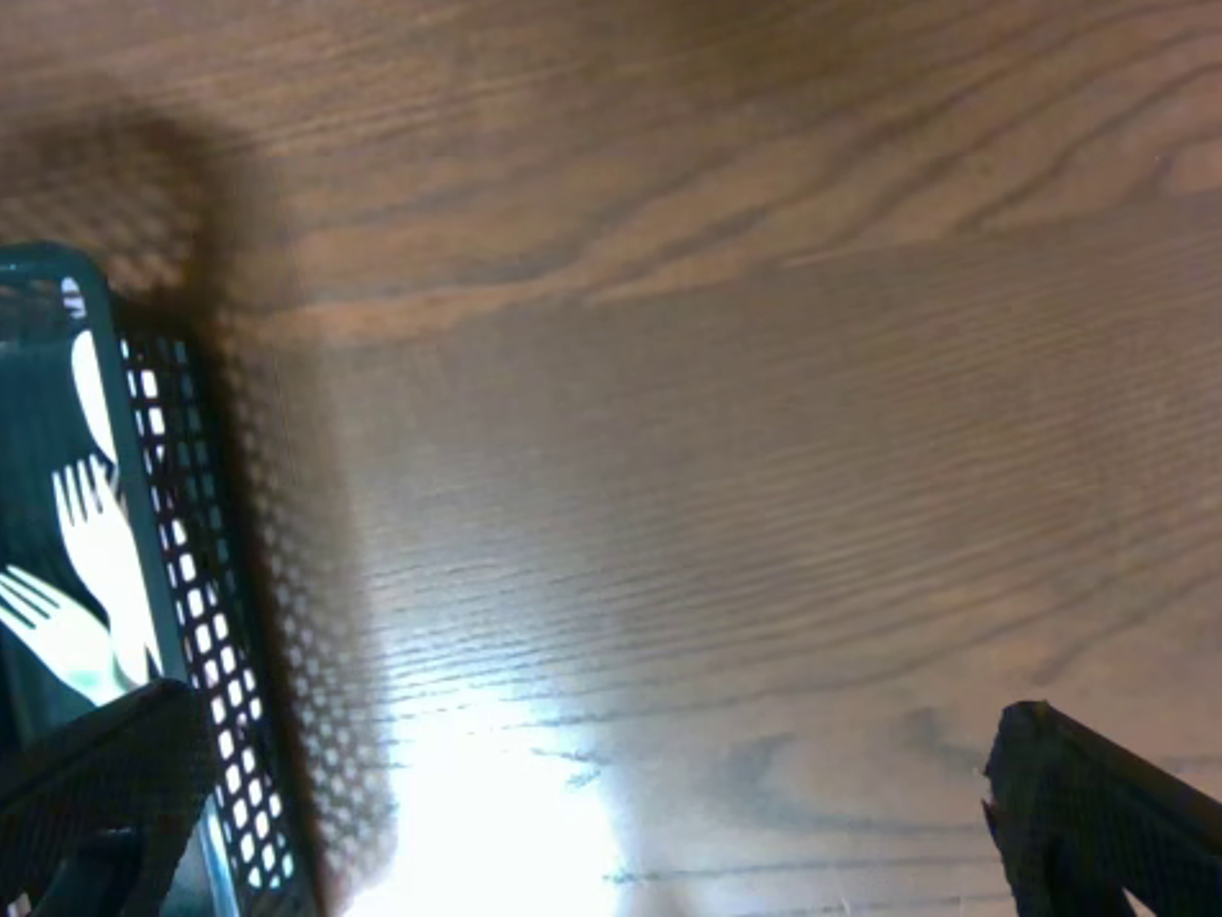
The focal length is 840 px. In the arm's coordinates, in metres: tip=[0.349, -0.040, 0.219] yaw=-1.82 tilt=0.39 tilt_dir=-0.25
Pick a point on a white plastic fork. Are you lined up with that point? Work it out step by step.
White plastic fork: at (39, 612)
Going straight down, the gripper lands at: (594, 518)
Error right in the image ≈ -0.210 m
Error up in the image ≈ -0.036 m
Image right, in the arm's axes = (cos(yaw), sin(yaw)) = (cos(-1.82), sin(-1.82)) = (-0.247, -0.969)
Image up, in the arm's axes = (-sin(yaw), cos(yaw)) = (0.969, -0.247)
Move = error right × image right + error up × image up = -0.210 × (-0.247, -0.969) + (-0.036) × (0.969, -0.247) = (0.017, 0.212) m
Goal = tip + move = (0.349, -0.040) + (0.017, 0.212) = (0.366, 0.172) m
Distance to move = √(0.017² + 0.212²) = 0.213 m
Lined up (within 0.02 m)? 0.213 ≥ 0.02, so no
